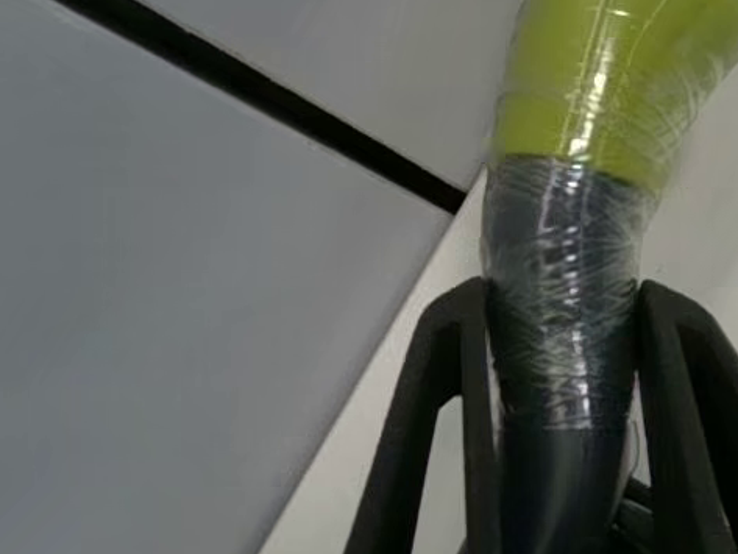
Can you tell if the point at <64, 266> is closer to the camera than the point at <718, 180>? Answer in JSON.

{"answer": true}

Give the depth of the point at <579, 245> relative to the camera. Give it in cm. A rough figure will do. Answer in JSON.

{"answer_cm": 11}

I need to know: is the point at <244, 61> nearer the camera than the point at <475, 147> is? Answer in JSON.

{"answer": true}

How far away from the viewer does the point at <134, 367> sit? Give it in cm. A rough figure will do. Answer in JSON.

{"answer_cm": 16}

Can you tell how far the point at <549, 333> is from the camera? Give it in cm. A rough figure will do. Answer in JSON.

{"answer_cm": 11}

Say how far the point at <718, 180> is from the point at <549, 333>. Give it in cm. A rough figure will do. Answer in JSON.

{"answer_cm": 7}

